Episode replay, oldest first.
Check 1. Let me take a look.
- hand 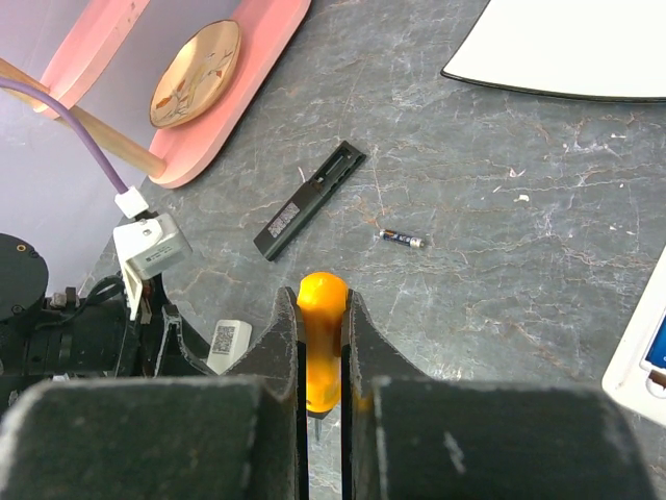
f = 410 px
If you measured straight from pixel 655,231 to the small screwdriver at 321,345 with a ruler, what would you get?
It's about 252mm.
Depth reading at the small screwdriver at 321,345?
The camera is 132mm from the small screwdriver at 321,345.
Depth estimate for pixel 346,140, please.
It's roughly 452mm from the lens.
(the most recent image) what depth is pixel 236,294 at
Approximately 454mm.
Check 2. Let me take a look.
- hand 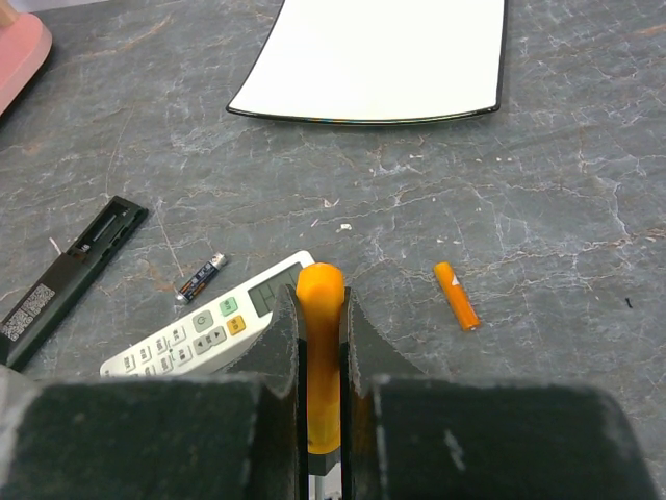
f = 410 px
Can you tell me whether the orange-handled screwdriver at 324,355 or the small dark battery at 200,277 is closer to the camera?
The closer one is the orange-handled screwdriver.
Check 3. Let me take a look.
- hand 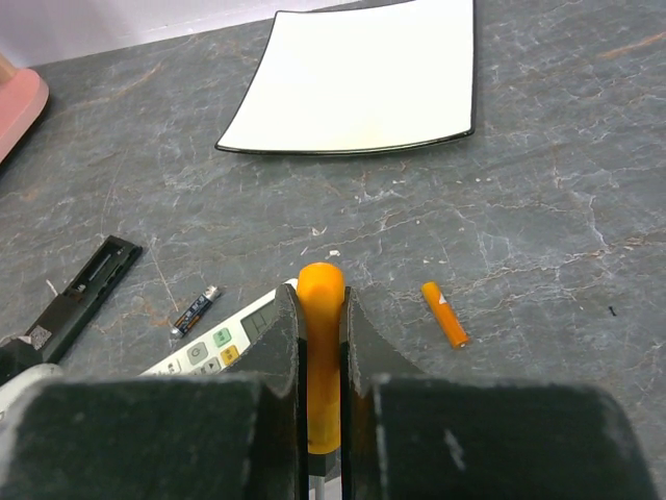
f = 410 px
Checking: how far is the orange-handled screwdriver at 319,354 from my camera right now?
Roughly 130mm.
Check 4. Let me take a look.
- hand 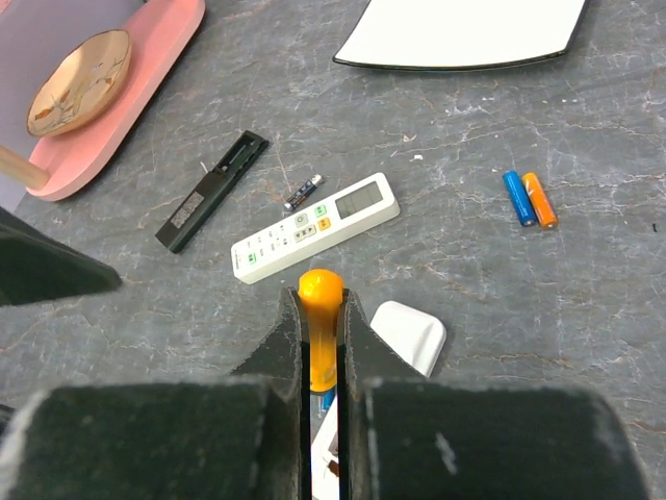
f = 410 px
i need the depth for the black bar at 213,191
Looks like 413mm.
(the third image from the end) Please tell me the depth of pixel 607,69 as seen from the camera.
Approximately 302mm.
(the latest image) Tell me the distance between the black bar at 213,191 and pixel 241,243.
About 87mm, straight-line.
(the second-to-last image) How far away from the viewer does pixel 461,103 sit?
It's about 312mm away.
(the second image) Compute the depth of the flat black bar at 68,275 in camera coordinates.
About 299mm from the camera.
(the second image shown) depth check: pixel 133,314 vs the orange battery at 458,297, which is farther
Pixel 133,314 is the farther one.
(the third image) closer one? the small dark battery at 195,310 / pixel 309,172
That's the small dark battery at 195,310.
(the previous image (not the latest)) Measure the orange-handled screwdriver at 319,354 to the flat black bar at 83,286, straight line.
I get 271mm.
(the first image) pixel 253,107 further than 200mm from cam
Yep
